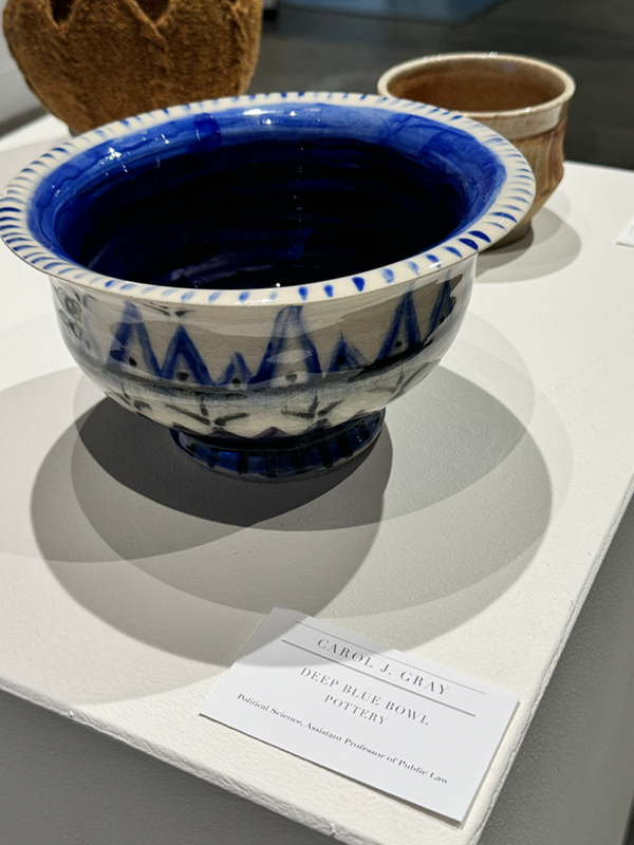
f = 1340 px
the brown glazed ceramic vessel_width:
9.8 cm
the brown glazed ceramic vessel range from camera:
71.6 cm
the bowl foot depth estimate:
49.5 cm
